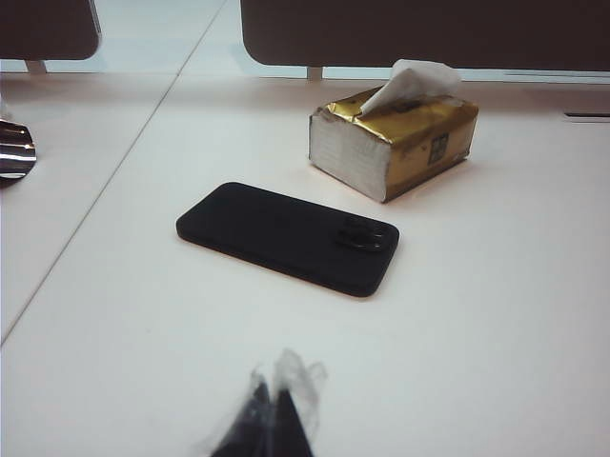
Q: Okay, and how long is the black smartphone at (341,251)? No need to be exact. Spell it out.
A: sixteen centimetres
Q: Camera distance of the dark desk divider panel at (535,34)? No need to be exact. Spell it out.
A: sixty-one centimetres
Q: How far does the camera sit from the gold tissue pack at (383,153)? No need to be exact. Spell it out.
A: thirty-five centimetres
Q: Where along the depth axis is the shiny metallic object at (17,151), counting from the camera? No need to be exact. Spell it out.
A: forty centimetres
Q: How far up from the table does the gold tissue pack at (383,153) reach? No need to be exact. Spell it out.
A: six centimetres
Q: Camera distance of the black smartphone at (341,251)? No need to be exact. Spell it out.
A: thirty-one centimetres
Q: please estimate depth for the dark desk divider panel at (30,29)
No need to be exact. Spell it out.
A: fifty-eight centimetres
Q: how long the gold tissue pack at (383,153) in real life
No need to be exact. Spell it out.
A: sixteen centimetres
